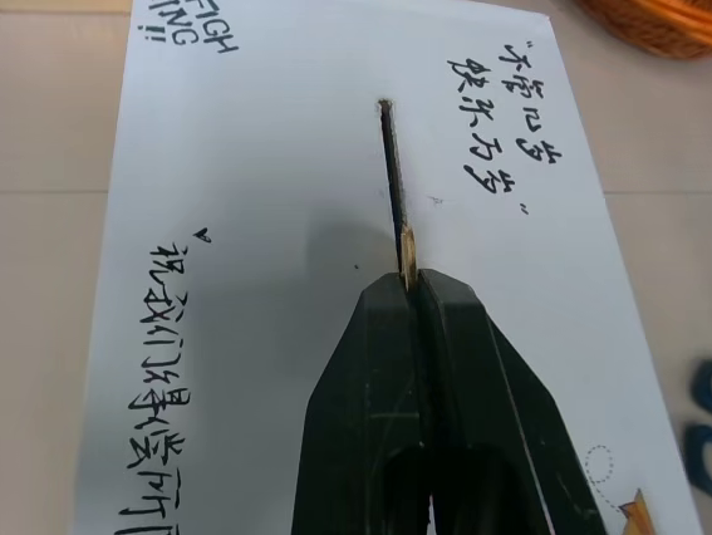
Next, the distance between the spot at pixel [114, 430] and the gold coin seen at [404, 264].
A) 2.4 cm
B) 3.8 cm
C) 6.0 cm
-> C
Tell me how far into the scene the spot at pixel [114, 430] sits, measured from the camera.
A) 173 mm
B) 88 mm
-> B
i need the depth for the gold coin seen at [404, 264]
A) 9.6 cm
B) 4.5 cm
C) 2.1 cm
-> A
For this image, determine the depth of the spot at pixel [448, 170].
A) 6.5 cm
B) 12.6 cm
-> B
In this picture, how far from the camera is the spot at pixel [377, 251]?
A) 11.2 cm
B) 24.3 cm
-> A
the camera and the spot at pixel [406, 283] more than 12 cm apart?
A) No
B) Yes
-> A
